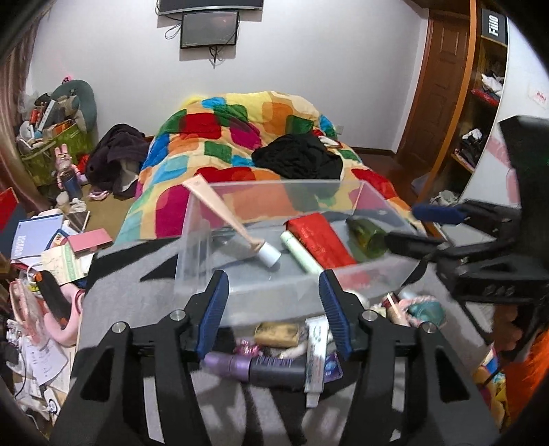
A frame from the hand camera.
Prompt: Not the pixel distance, the real one: how far is the red packet @ column 318, row 240 from the purple bottle @ column 233, row 363 (cm)? Use a full sentence.
Response: The estimated distance from the purple bottle @ column 233, row 363 to the red packet @ column 318, row 240 is 18 centimeters.

Prompt: So is the green bottle @ column 367, row 236 further from the camera than 47 centimeters, would you say? (yes/no)
Response: No.

Prompt: Given 60 centimeters, is the white cap @ column 269, row 254 nearer the camera than that? (yes/no)
Response: Yes.

Prompt: Camera-to-black garment @ column 298, row 154 range (cm)? Use a full sentence.
Response: By my estimate, the black garment @ column 298, row 154 is 70 centimeters from the camera.

Prompt: How far is the green bottle @ column 367, row 236 from point column 438, row 176 (cm)? Use a full sentence.
Response: The estimated distance from point column 438, row 176 to the green bottle @ column 367, row 236 is 142 centimeters.

Prompt: closer one? the toothpaste tube @ column 317, row 349 / the pale green tube @ column 302, row 254
Use a full sentence.
Response: Of the pale green tube @ column 302, row 254 and the toothpaste tube @ column 317, row 349, the one nearer the lens is the toothpaste tube.

Prompt: How much farther off is the red packet @ column 318, row 240 than point column 189, row 272 (cm)? Use a full sentence.
Response: The red packet @ column 318, row 240 is farther from the camera than point column 189, row 272 by 11 centimeters.

